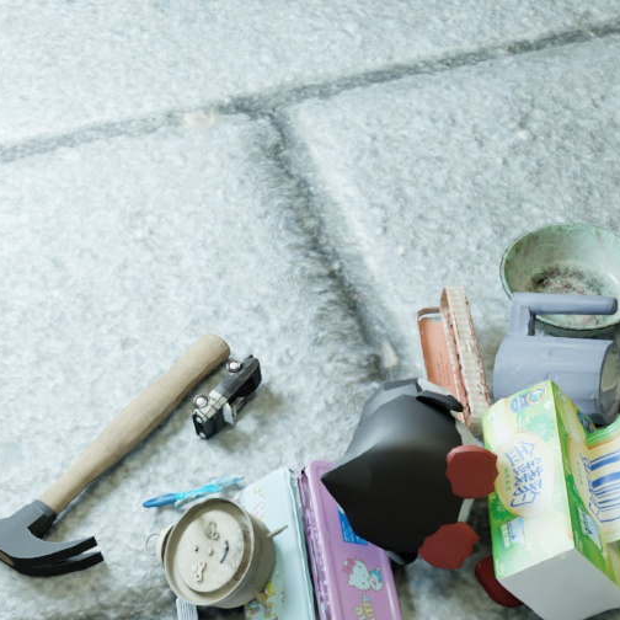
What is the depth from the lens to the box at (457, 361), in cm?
112.5
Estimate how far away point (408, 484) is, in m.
0.932
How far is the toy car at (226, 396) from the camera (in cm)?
110.3
